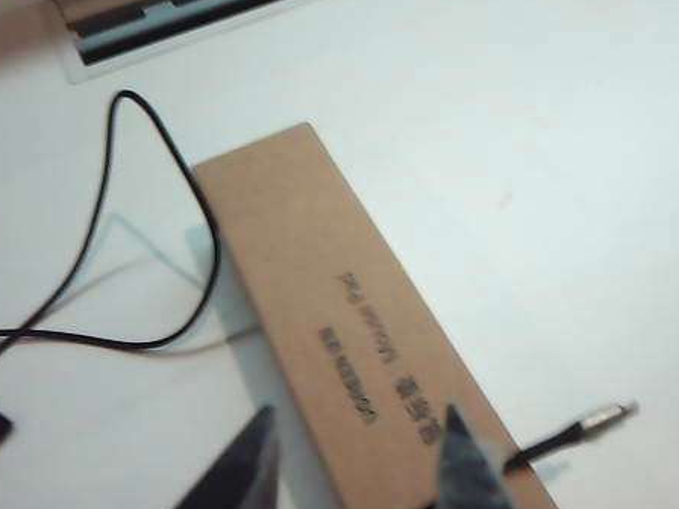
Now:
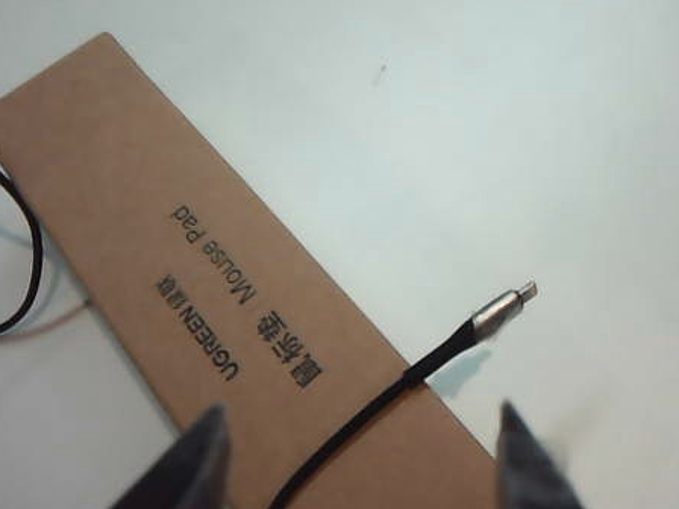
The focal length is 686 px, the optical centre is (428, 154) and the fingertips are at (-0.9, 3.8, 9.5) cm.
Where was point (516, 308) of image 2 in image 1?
[619, 421]
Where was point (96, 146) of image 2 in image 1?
[286, 209]
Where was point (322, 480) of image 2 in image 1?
out of view
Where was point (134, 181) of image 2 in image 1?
[313, 243]
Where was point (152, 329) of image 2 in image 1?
[310, 367]
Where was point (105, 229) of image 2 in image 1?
[284, 276]
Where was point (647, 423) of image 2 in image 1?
out of view
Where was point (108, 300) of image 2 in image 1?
[277, 335]
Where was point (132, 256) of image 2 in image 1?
[302, 303]
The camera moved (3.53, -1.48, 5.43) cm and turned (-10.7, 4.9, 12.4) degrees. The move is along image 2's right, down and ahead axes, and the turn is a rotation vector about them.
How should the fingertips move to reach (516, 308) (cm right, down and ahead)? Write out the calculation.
Match in image 1: (619, 421)
Lens distortion: small
Corrected for the turn = (619, 421) rotated by (10.7, -4.9, -12.4) degrees = (586, 242)
Shift in x = 586 - 516 = 70 px
Pixels from centre = 586 - 428 = 158 px
Depth = (focal length * move right - pixels from centre * move ahead) / shift = (686 * 3.53 - 158 * 5.43) / 70 = (2421.58 - 857.94) / 70 = 1563.64 / 70 = 22.3 cm
Right of the camera = (x - centre x) * depth / focal length = (516 - 428) * 22.3 / 686 = 2.9 cm
Down from the camera = (y - centre y) * depth / focal length = (308 - 154) * 22.3 / 686 = 5.0 cm
Offset = (right, down, depth) - fingertips = (2.9, 5.0, 22.3) - (-0.9, 3.8, 9.5) = (3.8, 1.2, 12.8) cm
Between the fingers? no
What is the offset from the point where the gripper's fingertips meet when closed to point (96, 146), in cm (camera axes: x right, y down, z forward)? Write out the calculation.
Match in image 1: (286, 209)
Lens distortion: small
Corrected for the turn = (286, 209) rotated by (10.7, -4.9, -12.4) degrees = (226, 118)
Shift in x = 226 - 96 = 130 px
Pixels from centre = 226 - 428 = -202 px
Depth = (focal length * move right - pixels from centre * move ahead) / shift = (686 * 3.53 - (-202) * 5.43) / 130 = (2421.58 - (-1096.86)) / 130 = 3518.44 / 130 = 27.1 cm
Right of the camera = (x - centre x) * depth / focal length = (96 - 428) * 27.1 / 686 = -13.1 cm
Down from the camera = (y - centre y) * depth / focal length = (146 - 154) * 27.1 / 686 = -0.3 cm
Offset = (right, down, depth) - fingertips = (-13.1, -0.3, 27.1) - (-0.9, 3.8, 9.5) = (-12.2, -4.1, 17.6) cm
Between the fingers? no
